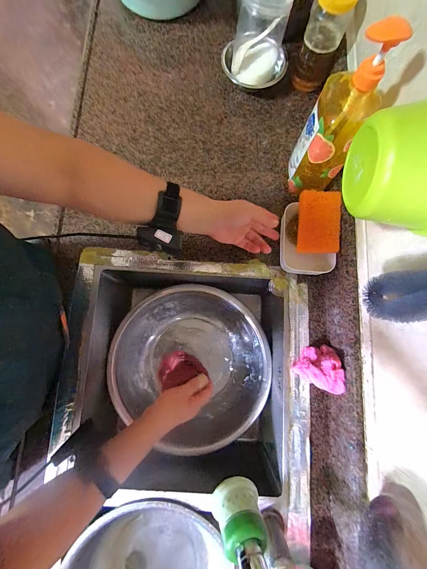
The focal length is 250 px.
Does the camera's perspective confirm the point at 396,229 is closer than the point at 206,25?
Yes

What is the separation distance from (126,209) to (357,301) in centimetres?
42.0

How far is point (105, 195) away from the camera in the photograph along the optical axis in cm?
34.8

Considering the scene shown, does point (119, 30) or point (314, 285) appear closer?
point (314, 285)

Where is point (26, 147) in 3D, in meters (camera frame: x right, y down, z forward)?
(-0.209, -0.153, 0.281)

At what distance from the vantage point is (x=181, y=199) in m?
0.394

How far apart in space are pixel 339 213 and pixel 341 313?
7.58 inches

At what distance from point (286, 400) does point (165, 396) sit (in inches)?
9.60

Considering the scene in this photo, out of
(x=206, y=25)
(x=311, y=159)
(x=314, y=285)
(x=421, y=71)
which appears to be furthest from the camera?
(x=206, y=25)

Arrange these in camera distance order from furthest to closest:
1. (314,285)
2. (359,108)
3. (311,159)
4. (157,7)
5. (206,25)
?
(206,25), (157,7), (314,285), (311,159), (359,108)

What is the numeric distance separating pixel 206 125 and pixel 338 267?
0.454 meters

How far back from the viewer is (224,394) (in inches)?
26.82

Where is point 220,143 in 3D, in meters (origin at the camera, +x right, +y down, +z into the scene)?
(0.018, -0.336, 0.600)

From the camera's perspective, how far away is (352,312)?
17.94 inches

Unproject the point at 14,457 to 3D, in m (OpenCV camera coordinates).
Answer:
(-0.323, 0.280, 0.407)

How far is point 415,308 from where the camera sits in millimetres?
288

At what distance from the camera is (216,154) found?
1.964 feet

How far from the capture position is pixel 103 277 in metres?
0.581

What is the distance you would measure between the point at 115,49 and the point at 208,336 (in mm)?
777

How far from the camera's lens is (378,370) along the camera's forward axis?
401 millimetres

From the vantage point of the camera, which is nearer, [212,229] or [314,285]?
[212,229]

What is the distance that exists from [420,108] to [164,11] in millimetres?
698

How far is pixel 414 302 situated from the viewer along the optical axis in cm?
28.8
